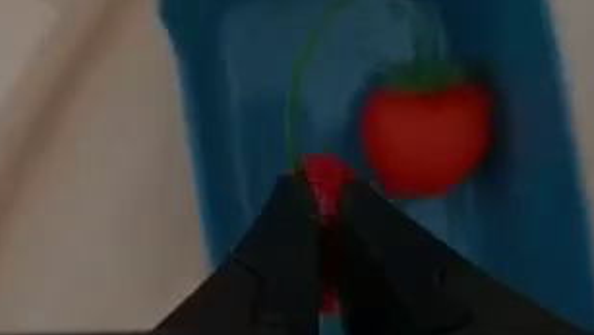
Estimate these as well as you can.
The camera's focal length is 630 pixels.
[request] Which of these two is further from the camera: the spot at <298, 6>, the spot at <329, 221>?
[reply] the spot at <298, 6>
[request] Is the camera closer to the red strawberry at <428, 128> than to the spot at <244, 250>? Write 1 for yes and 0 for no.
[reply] 0
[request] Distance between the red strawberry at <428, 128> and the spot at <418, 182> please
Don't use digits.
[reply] two centimetres
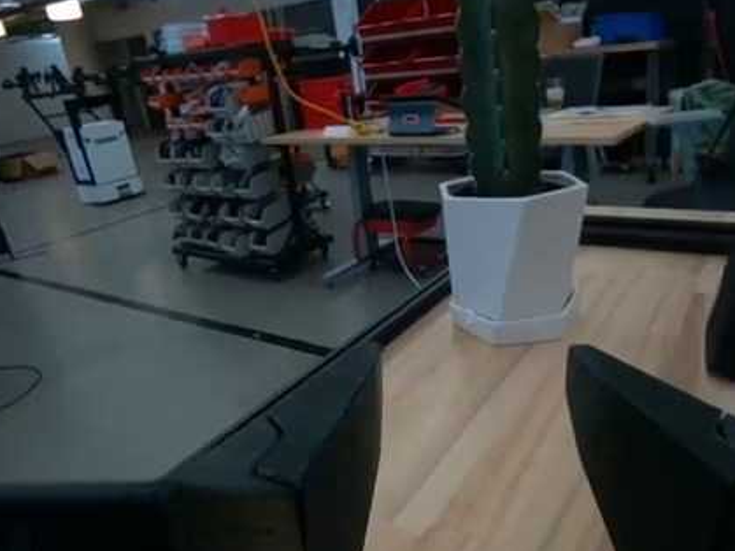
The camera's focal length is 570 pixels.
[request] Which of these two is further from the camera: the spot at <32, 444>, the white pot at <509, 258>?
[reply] the spot at <32, 444>
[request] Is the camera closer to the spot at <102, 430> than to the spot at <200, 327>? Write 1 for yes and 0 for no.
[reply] 1
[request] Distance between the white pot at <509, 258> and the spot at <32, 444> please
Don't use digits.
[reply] two hundred eighteen centimetres
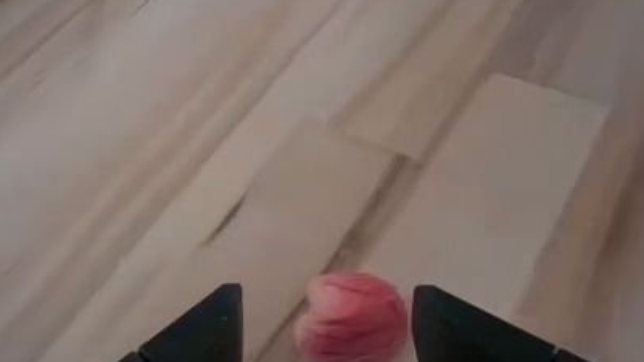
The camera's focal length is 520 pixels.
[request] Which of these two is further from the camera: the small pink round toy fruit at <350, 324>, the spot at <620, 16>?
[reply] the spot at <620, 16>
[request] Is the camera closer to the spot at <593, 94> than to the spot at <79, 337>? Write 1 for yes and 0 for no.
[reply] 0
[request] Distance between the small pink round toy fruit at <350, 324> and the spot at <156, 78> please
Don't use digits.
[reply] fourteen centimetres
